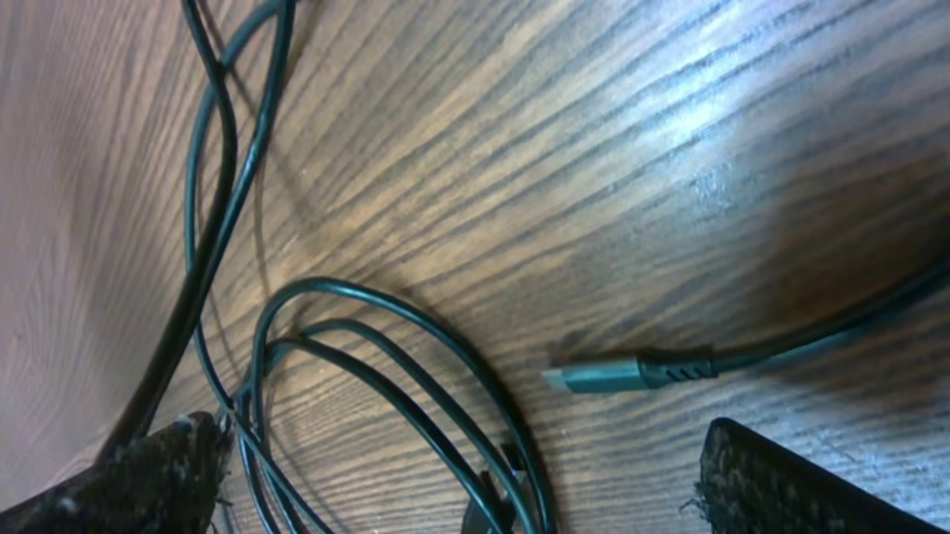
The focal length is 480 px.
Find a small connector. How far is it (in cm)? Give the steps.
Pixel: (658, 368)
Edge pixels: (549, 383), (711, 360)
Span in pixels = √((711 - 549)² + (383 - 360)²) = 164 px
True span ≈ 4.2 cm
Depth = focal length · true span / span in pixels = 480 · 4.2 / 164 = 12.3 cm
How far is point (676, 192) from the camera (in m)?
0.105
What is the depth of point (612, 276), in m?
0.118
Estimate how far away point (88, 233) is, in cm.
28.3
